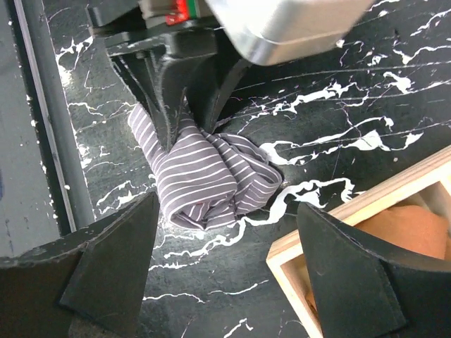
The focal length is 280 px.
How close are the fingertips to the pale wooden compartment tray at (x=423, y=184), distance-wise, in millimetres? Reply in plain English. Straight-line range from the fingertips to the pale wooden compartment tray at (x=423, y=184): 114 mm.
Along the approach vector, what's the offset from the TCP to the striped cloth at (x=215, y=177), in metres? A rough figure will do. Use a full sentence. The remaining forward travel before the fingers are even with the striped cloth at (x=215, y=177) is 0.04 m.
